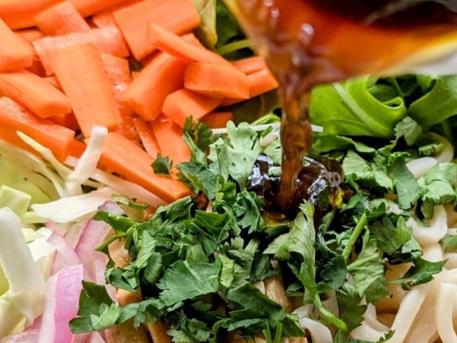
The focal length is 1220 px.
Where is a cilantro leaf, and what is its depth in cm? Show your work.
Pixel: (189, 281)
Edges: (158, 296), (220, 269)
Span in the image = sqrt((220 - 158)^2 + (296 - 269)^2) = 68 px
Physical span ≈ 1.6 cm
Depth = focal length * physical span / span in the image = 1220 * 1.6 / 68 = 28.7 cm
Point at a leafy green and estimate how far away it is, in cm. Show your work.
Pixel: (356, 108)
Edges: (311, 105), (405, 112)
Span in the image = sqrt((405 - 311)^2 + (112 - 105)^2) = 94 px
Physical span ≈ 2.6 cm
Depth = focal length * physical span / span in the image = 1220 * 2.6 / 94 = 33.7 cm
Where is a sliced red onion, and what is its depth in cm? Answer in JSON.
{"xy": [51, 339], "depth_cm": 28.8}
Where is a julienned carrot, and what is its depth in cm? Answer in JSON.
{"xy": [11, 7], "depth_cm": 34.7}
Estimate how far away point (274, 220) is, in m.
0.301
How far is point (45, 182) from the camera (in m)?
0.335
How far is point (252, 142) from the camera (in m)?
0.314
